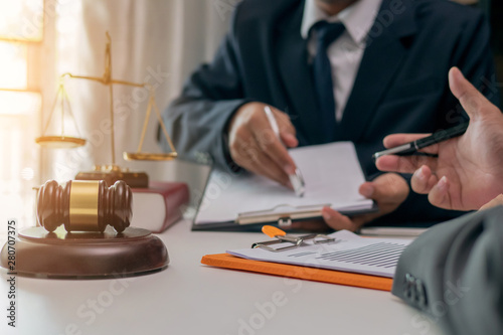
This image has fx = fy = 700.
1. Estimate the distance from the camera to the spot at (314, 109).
1373mm.
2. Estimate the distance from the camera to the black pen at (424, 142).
971mm.
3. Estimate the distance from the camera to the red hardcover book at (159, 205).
1020mm.
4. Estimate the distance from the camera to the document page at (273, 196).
1104mm.
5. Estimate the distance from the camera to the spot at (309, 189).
1131mm.
